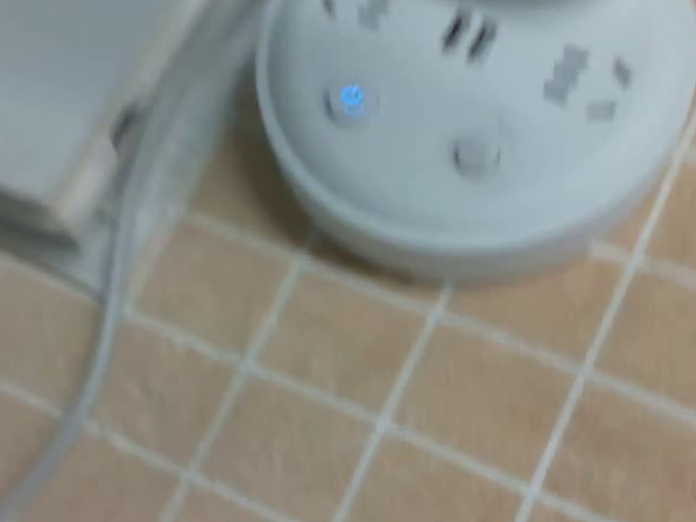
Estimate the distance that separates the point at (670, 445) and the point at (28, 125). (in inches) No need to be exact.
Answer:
9 in
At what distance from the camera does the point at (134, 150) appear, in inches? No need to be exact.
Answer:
14 in
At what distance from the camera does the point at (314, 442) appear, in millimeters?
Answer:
326 mm
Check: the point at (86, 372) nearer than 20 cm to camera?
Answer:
No
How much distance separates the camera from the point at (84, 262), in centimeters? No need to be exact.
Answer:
36 cm
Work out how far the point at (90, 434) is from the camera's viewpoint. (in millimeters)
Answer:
336 mm
